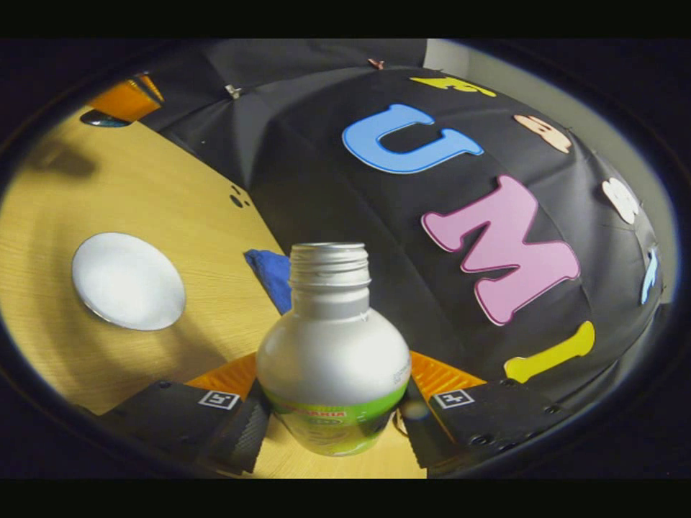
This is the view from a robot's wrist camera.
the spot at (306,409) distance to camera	3 in
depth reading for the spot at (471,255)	18 in
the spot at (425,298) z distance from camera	20 in
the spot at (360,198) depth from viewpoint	21 in
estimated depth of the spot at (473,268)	18 in
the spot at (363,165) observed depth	20 in
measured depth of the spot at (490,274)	18 in
